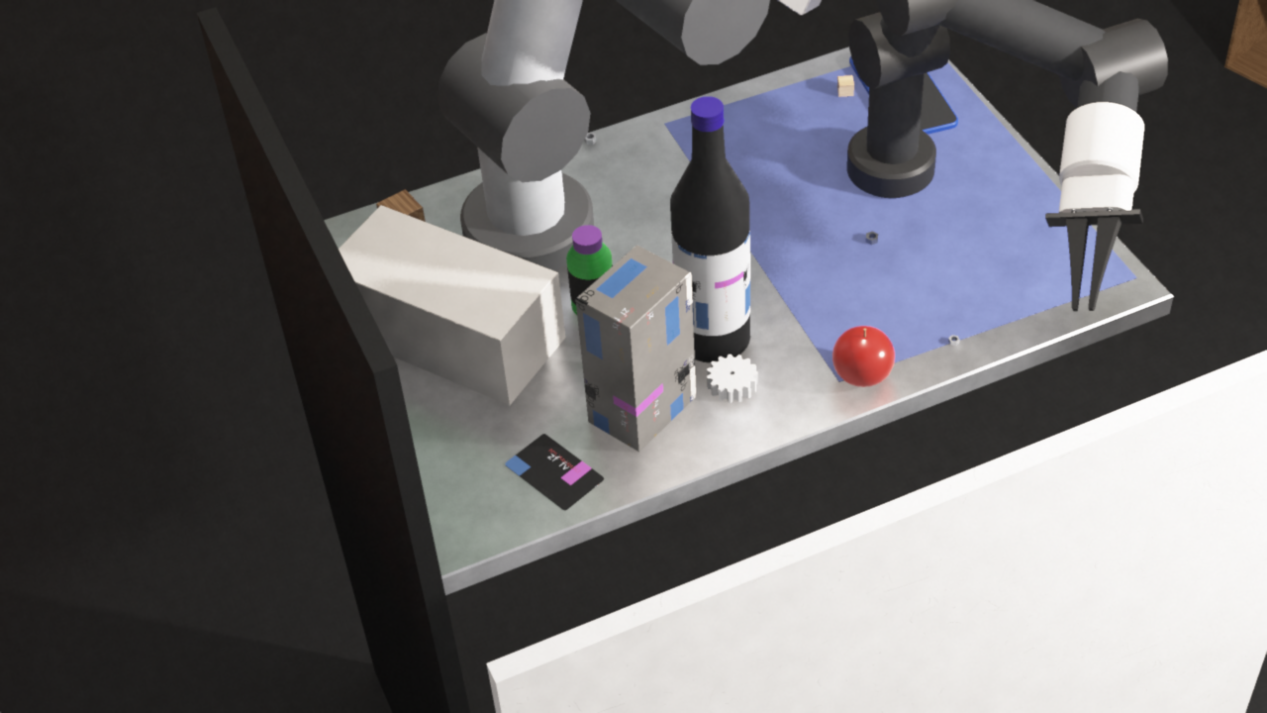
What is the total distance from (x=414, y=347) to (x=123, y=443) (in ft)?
4.216

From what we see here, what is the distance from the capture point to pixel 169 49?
12.203ft

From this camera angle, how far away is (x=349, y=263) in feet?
6.149

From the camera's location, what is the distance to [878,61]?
190.5 cm

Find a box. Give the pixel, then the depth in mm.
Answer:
[637,347], 1710 mm

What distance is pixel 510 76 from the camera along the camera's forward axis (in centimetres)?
184.1

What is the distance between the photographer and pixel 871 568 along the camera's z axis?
155.2cm

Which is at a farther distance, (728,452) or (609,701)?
(728,452)

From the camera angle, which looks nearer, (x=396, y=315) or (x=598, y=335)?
(x=598, y=335)

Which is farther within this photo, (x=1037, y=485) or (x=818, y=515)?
(x=818, y=515)

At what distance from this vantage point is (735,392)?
1.842 m

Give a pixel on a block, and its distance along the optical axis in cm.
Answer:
(845, 86), 215.1 cm

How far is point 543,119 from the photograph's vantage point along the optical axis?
6.083 ft

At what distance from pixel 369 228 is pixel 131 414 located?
128.4 centimetres

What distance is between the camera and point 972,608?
1.670 metres

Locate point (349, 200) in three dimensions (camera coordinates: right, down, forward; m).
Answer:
(-0.515, -0.283, 3.380)

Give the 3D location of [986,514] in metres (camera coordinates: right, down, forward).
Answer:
(0.298, 0.133, 1.572)

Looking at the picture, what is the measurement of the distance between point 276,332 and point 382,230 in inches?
51.33

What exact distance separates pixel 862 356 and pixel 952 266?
0.210 m
